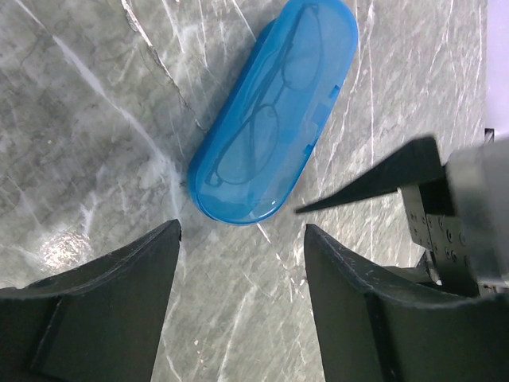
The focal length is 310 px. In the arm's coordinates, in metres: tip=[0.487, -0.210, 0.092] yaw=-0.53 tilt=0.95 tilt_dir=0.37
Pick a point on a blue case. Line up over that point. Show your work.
Blue case: pixel (248, 163)
Where the gripper would land: (169, 202)
Offset right in the picture ≈ 0.043 m
Offset up in the picture ≈ 0.025 m
Picture right, in the arm's axes = (cos(yaw), sin(yaw)) = (cos(-0.53), sin(-0.53)) = (0.863, -0.506)
Picture up, in the arm's axes = (-sin(yaw), cos(yaw)) = (0.506, 0.863)
Move = offset right * picture right + offset up * picture up = 0.043 * (0.863, -0.506) + 0.025 * (0.506, 0.863) = (0.050, 0.000) m
New position = tip + move = (0.487, -0.210) + (0.050, 0.000) = (0.537, -0.210) m
Distance to move = sqrt(0.050^2 + 0.000^2) = 0.050 m
Already lined up (within 0.02 m)? 0.050 >= 0.02, so no
